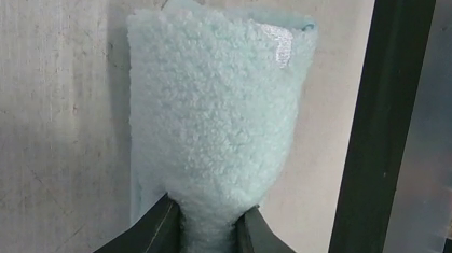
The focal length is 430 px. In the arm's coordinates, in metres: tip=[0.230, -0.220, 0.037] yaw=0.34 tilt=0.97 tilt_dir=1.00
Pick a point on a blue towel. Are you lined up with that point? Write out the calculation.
Blue towel: pixel (218, 74)
Spot straight below the gripper: (157, 185)
Offset right in the image ~ -0.009 m (measured in the arm's xy plane; from this camera angle, the point appears right of the landing spot)
Offset up in the image ~ 0.049 m
Image right, in the arm's axes = (cos(yaw), sin(yaw)) = (cos(0.34), sin(0.34)) = (0.943, 0.333)
Image up, in the arm's axes = (-sin(yaw), cos(yaw)) = (-0.333, 0.943)
Move = offset right * image right + offset up * image up = -0.009 * (0.943, 0.333) + 0.049 * (-0.333, 0.943) = (-0.025, 0.043) m
Target = tip + move = (0.230, -0.220) + (-0.025, 0.043) = (0.205, -0.177) m
Distance to move = sqrt((-0.025)**2 + 0.043**2) = 0.050 m
Lined up (within 0.02 m)? 0.050 >= 0.02, so no
